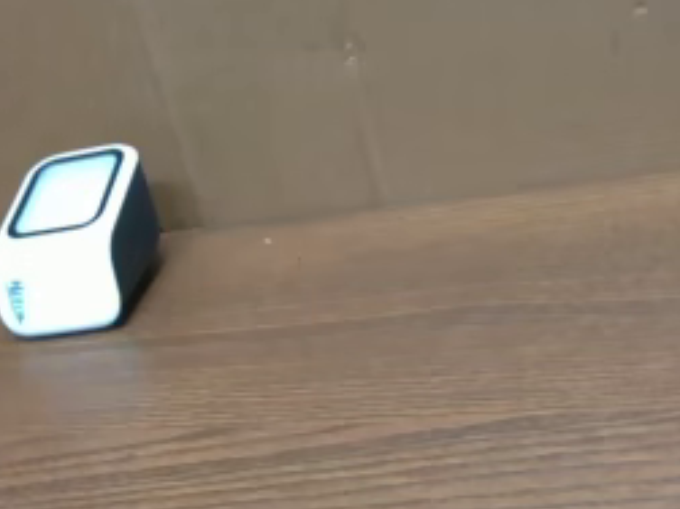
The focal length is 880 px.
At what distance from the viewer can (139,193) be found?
622 mm

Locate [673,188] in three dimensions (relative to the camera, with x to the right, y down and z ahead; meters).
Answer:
(0.219, -0.044, 0.578)

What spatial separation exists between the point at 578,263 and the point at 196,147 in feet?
1.021

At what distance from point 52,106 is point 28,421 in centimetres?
29.3

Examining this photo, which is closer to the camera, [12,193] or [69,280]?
[69,280]

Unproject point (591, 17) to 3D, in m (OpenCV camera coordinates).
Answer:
(0.162, -0.153, 0.565)

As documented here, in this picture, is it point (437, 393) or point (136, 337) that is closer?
point (437, 393)

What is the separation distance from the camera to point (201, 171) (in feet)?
2.261

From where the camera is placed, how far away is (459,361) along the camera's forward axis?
457 millimetres

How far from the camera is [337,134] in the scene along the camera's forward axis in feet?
2.117

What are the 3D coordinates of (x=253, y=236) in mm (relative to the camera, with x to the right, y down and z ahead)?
(-65, -13, 664)

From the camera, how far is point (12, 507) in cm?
43.2

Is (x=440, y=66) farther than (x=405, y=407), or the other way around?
(x=440, y=66)

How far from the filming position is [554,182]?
62.4 centimetres

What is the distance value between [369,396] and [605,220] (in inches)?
8.31

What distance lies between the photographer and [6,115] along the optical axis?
711 millimetres

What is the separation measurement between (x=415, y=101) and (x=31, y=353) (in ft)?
1.023

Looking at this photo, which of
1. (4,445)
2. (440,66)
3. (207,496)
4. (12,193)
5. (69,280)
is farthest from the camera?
(12,193)

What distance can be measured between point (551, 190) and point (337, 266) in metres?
0.162

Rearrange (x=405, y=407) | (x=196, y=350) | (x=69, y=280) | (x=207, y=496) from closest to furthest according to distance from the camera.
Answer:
(x=207, y=496), (x=405, y=407), (x=196, y=350), (x=69, y=280)

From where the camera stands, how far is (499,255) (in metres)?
0.549

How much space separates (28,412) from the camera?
50.8cm

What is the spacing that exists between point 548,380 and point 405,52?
274 mm
